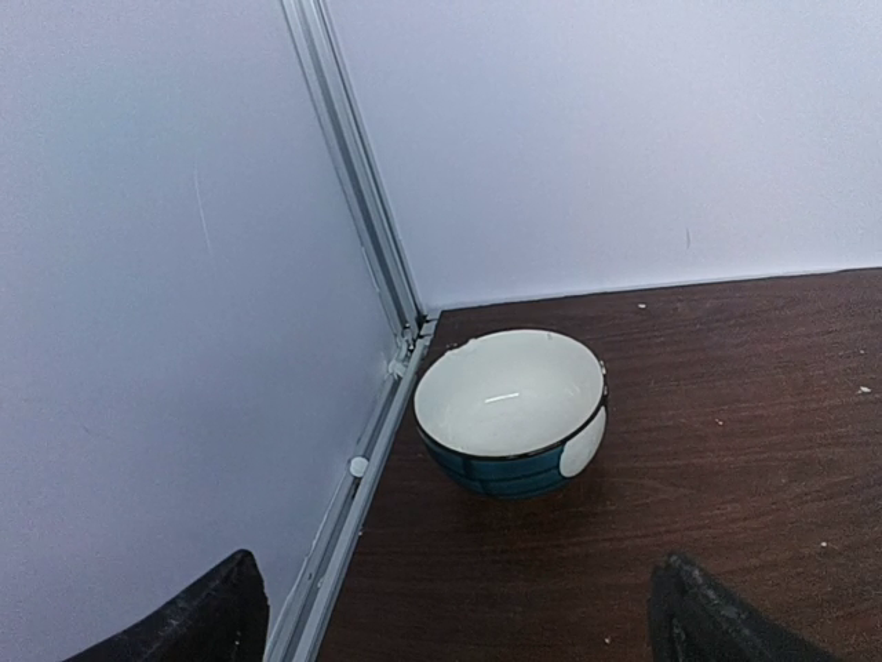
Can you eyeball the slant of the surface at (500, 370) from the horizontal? 61°.
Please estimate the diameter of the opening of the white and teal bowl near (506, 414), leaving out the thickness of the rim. 10.6 centimeters.
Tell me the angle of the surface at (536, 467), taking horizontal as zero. 89°.
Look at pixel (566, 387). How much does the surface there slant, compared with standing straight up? 33°.
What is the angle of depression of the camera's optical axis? 30°.
